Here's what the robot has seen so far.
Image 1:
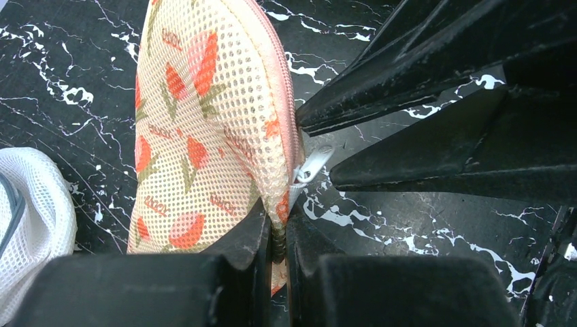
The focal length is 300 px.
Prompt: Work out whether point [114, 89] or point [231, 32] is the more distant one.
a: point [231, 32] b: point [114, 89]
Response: b

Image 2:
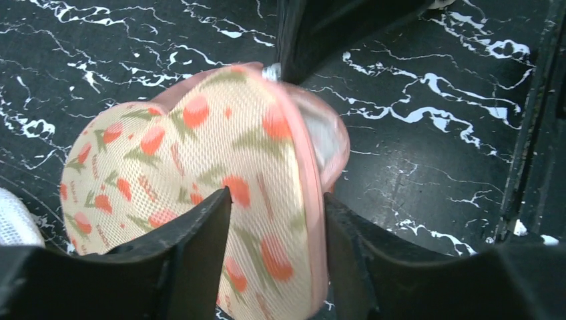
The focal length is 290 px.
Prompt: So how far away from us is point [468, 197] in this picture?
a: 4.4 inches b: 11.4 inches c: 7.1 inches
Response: b

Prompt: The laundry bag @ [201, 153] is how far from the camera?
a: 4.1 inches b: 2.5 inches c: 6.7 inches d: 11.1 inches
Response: c

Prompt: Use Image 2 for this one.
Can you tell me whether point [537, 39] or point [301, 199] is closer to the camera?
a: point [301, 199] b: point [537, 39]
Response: a

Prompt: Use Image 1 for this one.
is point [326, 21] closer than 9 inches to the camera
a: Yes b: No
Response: b

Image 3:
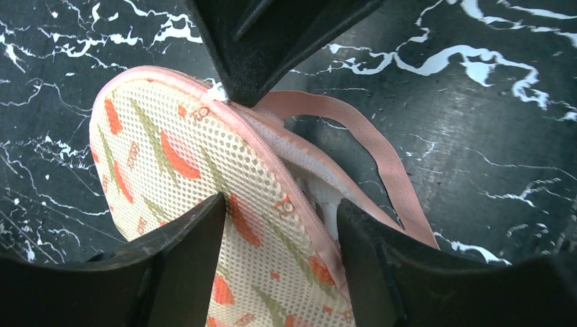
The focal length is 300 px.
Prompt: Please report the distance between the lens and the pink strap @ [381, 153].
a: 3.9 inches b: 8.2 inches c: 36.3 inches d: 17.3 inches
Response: b

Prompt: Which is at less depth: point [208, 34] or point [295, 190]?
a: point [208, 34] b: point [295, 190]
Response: a

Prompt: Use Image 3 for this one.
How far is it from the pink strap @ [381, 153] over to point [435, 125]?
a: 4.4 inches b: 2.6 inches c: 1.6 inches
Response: c

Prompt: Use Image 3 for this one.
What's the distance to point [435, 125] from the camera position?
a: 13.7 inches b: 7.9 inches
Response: b

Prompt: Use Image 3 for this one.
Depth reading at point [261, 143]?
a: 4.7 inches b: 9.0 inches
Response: a

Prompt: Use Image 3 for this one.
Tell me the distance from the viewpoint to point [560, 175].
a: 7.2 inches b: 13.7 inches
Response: a

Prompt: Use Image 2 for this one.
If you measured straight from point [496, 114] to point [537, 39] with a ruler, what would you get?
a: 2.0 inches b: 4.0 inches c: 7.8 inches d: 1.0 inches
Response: b

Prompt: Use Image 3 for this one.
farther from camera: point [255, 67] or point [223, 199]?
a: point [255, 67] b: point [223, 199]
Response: b

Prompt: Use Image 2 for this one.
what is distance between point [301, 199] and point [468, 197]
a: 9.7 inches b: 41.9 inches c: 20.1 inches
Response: a

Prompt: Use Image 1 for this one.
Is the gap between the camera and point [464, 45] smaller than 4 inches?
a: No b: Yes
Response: b

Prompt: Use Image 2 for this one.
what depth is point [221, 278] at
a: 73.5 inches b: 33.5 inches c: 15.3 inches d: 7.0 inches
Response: d

